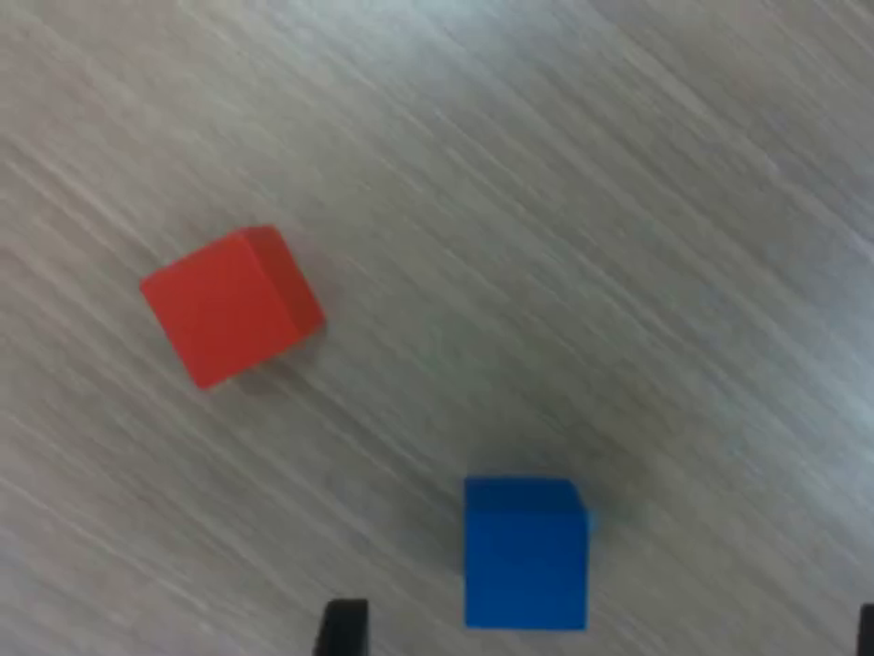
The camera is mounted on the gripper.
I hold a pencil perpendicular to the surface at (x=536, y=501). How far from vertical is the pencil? 88 degrees
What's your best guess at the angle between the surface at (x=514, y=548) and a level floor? 3 degrees
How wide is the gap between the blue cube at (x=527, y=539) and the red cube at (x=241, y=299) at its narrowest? 49 millimetres
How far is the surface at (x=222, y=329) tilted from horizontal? 2 degrees
